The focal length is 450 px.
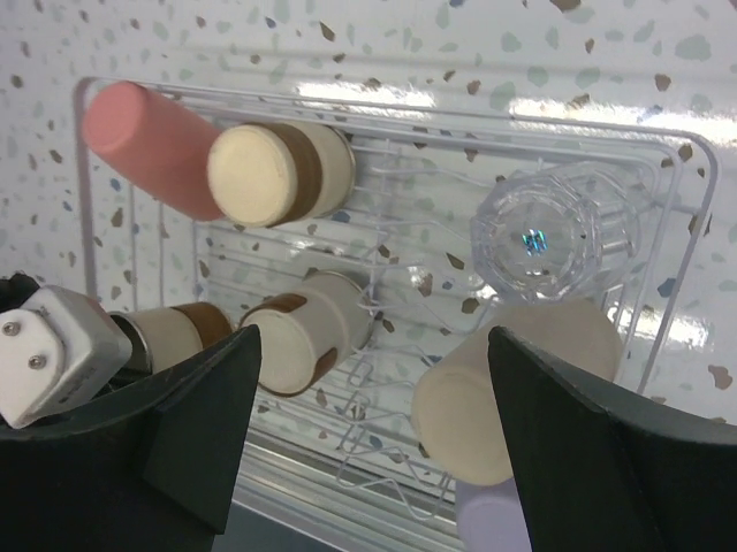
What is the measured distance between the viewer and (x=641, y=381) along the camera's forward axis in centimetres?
33.4

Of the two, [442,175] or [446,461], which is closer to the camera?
[446,461]

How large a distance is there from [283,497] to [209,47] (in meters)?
0.458

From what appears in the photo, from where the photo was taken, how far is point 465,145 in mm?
341

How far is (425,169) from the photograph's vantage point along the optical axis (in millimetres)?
355

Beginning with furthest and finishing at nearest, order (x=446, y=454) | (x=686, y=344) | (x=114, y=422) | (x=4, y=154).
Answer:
(x=4, y=154), (x=686, y=344), (x=446, y=454), (x=114, y=422)

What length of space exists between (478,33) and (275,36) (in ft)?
0.556

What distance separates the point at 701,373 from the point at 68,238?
644 mm

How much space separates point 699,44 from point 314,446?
0.453m

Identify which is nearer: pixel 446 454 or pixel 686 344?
pixel 446 454

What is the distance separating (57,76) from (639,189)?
1.868 ft

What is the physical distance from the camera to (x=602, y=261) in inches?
8.16

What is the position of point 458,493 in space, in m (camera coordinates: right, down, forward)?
(0.049, 0.129, 0.274)

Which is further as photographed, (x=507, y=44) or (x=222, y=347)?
(x=507, y=44)

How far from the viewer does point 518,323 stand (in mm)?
251

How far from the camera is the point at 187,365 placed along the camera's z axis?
10.7cm

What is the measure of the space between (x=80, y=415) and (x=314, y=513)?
462mm

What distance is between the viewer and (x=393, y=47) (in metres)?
0.343

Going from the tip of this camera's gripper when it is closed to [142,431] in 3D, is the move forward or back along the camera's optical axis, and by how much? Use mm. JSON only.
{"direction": "back", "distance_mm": 74}

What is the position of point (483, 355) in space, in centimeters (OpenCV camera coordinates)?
(5.0, 3.5, 21.5)

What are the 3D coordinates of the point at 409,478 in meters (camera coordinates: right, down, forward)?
(0.030, 0.187, 0.430)

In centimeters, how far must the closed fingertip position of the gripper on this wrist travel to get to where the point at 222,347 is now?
4.9

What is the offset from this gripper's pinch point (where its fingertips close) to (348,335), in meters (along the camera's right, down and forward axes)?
(-0.021, 0.021, 0.191)

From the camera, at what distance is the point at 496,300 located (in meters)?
0.359

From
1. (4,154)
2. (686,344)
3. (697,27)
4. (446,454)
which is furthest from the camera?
(4,154)

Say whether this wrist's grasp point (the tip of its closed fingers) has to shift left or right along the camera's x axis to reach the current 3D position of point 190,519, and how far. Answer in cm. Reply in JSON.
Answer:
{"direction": "left", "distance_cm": 3.8}

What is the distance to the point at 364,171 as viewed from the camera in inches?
14.78
